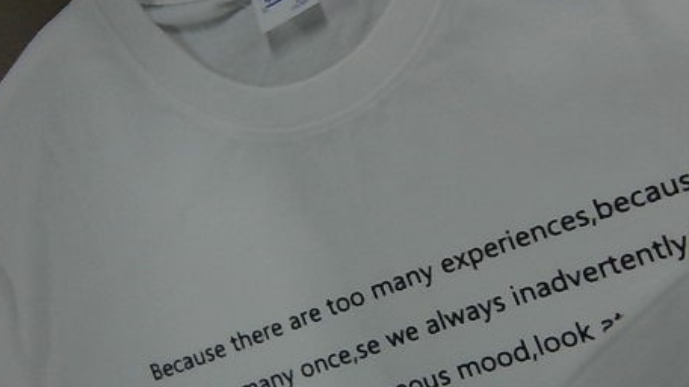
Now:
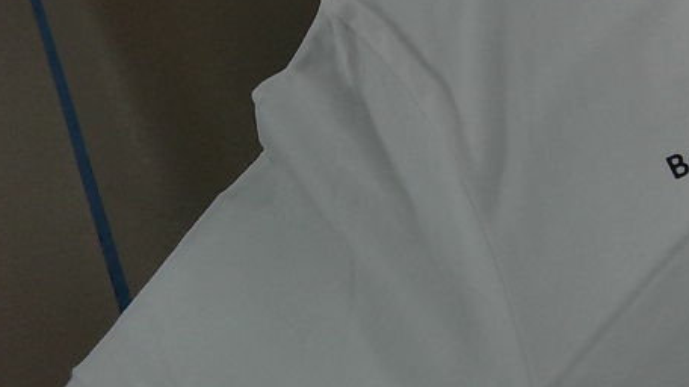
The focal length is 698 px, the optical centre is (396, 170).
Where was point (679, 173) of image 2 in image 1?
[157, 376]
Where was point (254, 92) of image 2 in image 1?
out of view
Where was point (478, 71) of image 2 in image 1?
[29, 276]
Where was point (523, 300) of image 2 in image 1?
out of view
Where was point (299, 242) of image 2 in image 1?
out of view
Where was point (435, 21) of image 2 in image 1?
out of view
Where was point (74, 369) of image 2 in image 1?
out of view
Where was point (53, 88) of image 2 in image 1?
out of view
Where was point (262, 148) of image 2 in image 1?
out of view
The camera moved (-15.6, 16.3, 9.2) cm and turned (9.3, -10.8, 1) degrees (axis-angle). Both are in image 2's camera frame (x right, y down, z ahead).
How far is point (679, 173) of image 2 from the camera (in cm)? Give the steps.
Match in image 1: (157, 376)
Lens distortion: small
With the camera's turn undone = (157, 376) rotated by (-9.3, 10.8, -1) degrees = (291, 497)
Shift in x = 291 - 679 = -388 px
Pixels from centre = 291 - 396 = -105 px
Depth = (focal length * move right - pixels from centre * move ahead) / shift = (698 * (-15.6) - (-105) * 9.2) / (-388) = (-10888.8 - (-966)) / (-388) = -9922.8 / (-388) = 25.6 cm
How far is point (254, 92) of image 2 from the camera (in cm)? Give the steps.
Match in image 1: out of view, so can't triangulate
Estimated depth ≈ 35.1 cm
